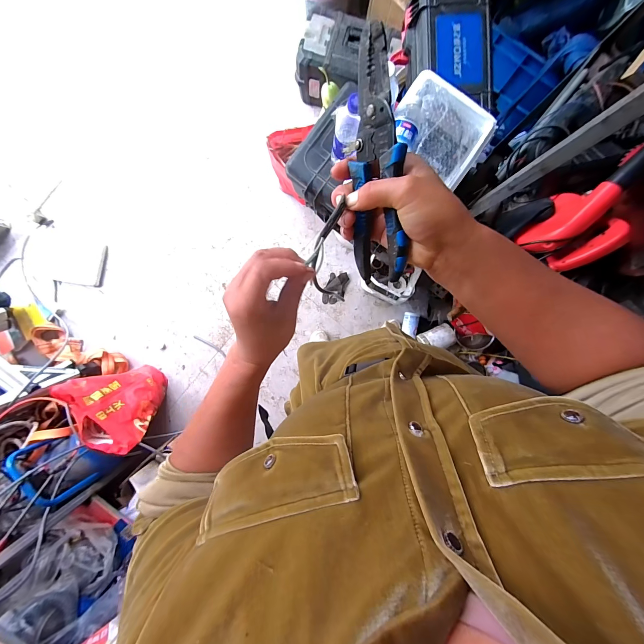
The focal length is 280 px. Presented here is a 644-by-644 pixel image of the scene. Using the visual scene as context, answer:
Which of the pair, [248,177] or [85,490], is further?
[248,177]

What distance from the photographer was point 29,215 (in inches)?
52.29

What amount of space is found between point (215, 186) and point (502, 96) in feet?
4.430

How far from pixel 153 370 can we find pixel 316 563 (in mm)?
1358

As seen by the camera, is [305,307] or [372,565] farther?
[305,307]

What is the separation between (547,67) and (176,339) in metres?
1.851

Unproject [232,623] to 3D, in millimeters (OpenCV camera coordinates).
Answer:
(-45, 152, 142)

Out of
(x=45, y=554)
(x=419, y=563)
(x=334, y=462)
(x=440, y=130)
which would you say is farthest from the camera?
(x=45, y=554)

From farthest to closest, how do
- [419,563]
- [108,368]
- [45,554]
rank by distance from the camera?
[108,368], [45,554], [419,563]

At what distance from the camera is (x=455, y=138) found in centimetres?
64.4

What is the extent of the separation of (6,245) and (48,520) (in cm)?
127.8

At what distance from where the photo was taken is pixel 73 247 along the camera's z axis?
1.344 m

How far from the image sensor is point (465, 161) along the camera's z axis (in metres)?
0.667

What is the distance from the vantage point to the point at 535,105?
1.102m

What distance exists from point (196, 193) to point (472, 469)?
157.3cm

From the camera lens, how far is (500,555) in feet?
0.456

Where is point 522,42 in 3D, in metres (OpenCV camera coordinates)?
(0.762, -1.061, 1.069)

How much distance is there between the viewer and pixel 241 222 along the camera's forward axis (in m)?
1.343

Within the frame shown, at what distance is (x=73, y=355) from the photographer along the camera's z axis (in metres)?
1.253

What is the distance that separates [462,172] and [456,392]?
650 millimetres

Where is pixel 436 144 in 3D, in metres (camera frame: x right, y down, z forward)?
(0.262, -0.404, 0.642)

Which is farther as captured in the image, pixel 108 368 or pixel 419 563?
pixel 108 368

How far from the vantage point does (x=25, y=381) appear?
107.8 cm
